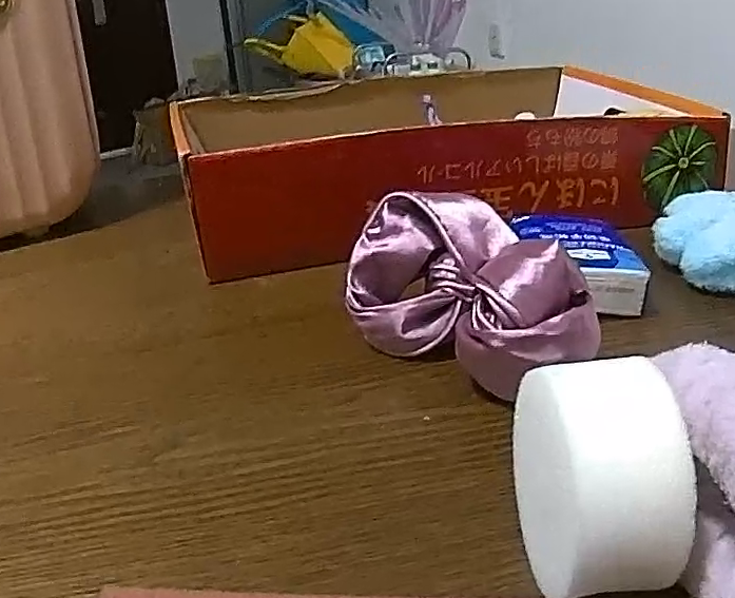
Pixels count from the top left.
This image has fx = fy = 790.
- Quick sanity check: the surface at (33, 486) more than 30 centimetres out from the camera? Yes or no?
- No
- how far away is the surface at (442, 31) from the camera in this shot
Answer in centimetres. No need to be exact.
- Approx. 234 centimetres
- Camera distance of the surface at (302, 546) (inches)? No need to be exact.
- Approx. 9 inches
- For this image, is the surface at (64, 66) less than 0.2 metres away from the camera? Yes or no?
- No
